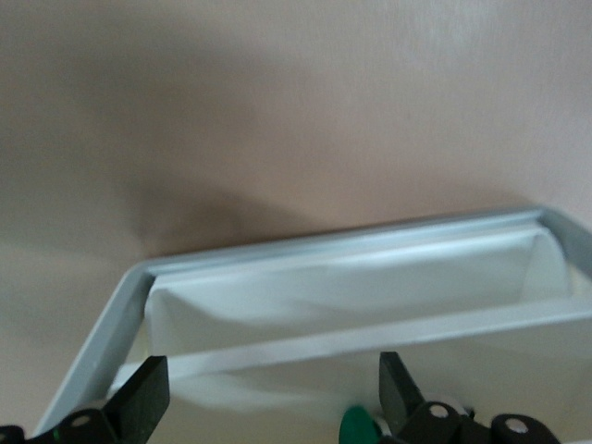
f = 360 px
**the camera and the surface at [351, 129] more than 0.5m apart?**
no

**The surface at [106, 422] or the surface at [416, 183]: which one is farther away from the camera? Tell me briefly.**
The more distant is the surface at [416, 183].

**From the camera, how far is the surface at [190, 330], in m? Tell me briefly.**
The camera is 0.232m from the surface at [190, 330].

**What's the z-distance of the surface at [309, 185] from the camera, in m? Tell me briefly.**
That's 0.221m.

